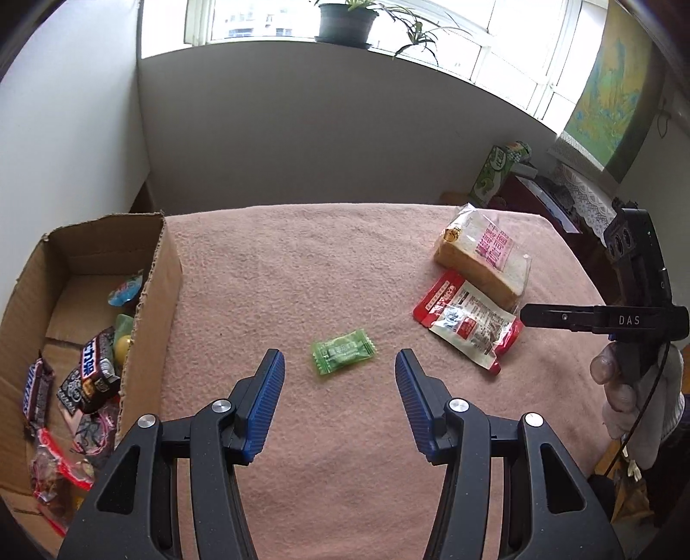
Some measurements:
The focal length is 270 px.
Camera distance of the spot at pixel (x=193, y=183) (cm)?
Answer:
62 centimeters
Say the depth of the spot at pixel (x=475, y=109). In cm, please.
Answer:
64 centimeters
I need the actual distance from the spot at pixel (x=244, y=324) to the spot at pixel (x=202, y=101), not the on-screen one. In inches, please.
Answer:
23 inches
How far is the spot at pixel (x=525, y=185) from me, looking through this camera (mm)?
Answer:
716 millimeters
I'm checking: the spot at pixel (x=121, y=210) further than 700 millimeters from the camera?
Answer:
Nope
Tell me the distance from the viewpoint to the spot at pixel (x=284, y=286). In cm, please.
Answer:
22 centimeters
